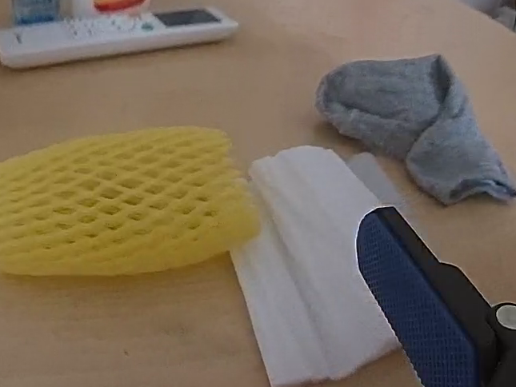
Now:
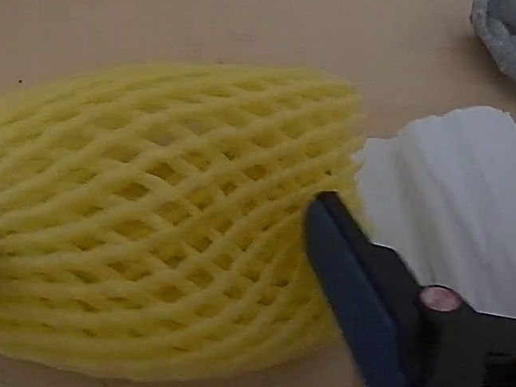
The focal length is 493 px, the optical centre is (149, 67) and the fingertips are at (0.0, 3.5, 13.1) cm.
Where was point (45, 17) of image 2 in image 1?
[33, 134]
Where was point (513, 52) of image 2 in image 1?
[347, 119]
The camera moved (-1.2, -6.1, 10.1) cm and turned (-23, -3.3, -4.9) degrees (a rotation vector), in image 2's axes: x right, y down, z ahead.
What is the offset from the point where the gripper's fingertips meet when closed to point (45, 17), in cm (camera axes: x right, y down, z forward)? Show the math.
Same point in image 1: (33, 134)
Lens distortion: small
Without the rotation = (33, 134) rotated by (23, 3.3, 4.9) degrees = (63, -76)
Parallax in y = -76 − 17 = -93 px
Pixels from centre = -76 − 67 = -143 px
Depth = (focal length × move down − pixels from centre × move ahead) / parallax = (493 × (-6.1) − (-143) × 10.1) / (-93) = (-3007.3 − (-1444.3)) / (-93) = -1563 / (-93) = 16.8 cm
Right of the camera = (x − centre x) × depth / focal length = (45 − 149) × 16.8 / 493 = -3.5 cm
Down from the camera = (y − centre y) × depth / focal length = (17 − 67) × 16.8 / 493 = -1.7 cm
From the fingertips = (right, down, depth) − fingertips = (-3.5, -1.7, 16.8) − (0.0, 3.5, 13.1) = (-3.5, -5.2, 3.7) cm
Between the fingers? no
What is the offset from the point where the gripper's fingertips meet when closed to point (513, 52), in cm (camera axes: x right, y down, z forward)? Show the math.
Same point in image 1: (347, 119)
Lens distortion: too large to triangulate
Estimated depth ≈ 16.0 cm
Right of the camera ≈ 14.7 cm
Down from the camera ≈ -0.6 cm
From the fingertips = (right, down, depth) − fingertips = (14.7, -0.6, 16.0) − (0.0, 3.5, 13.1) = (14.7, -4.1, 2.9) cm
Between the fingers? no
